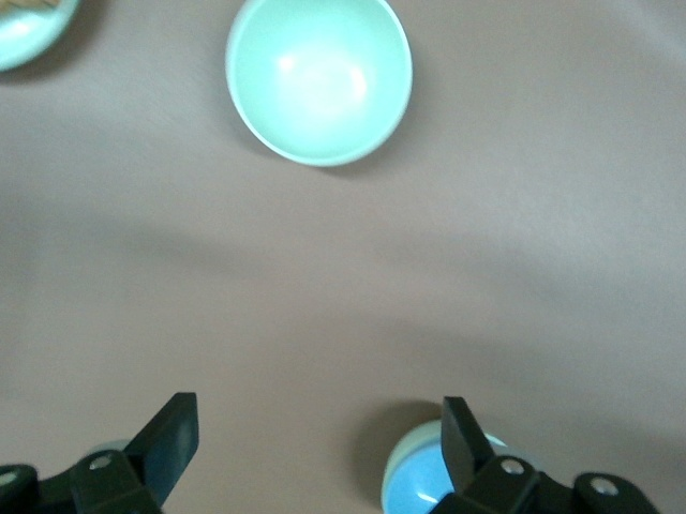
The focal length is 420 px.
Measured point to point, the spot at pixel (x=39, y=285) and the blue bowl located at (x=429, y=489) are 0.426 m apart.
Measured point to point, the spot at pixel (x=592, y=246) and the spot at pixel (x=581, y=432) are 0.197 m apart.
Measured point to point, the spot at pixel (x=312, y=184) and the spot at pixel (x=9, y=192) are 0.273 m apart.
